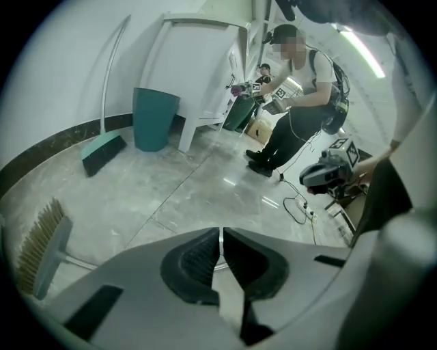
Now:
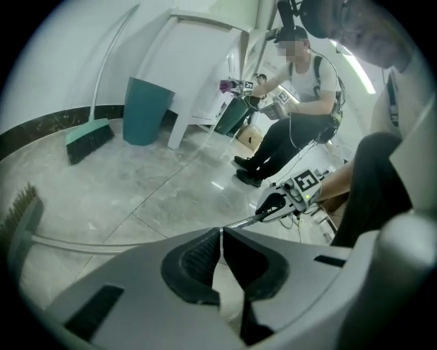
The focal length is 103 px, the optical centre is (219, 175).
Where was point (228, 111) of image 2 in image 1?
[235, 107]
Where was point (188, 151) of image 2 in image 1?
[199, 152]
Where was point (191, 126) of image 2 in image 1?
[199, 127]
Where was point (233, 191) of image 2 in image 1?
[244, 189]
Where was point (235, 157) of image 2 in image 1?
[247, 151]
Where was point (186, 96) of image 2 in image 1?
[192, 99]
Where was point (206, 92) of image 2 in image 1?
[211, 93]
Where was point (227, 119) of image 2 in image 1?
[235, 116]
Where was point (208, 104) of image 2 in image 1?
[214, 104]
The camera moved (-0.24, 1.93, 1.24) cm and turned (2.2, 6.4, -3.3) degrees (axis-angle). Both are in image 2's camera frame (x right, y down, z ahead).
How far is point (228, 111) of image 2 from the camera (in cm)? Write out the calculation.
In image 1: (235, 107)
Lens distortion: too large to triangulate
Estimated depth ≈ 165.3 cm
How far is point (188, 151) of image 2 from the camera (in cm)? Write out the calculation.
In image 1: (199, 152)
Lens distortion: small
Corrected for the turn = (199, 152) rotated by (-2.2, -6.4, 3.3) degrees = (188, 154)
Shift in y = 154 - 151 = 3 px, too small to triangulate
Estimated depth ≈ 66.4 cm
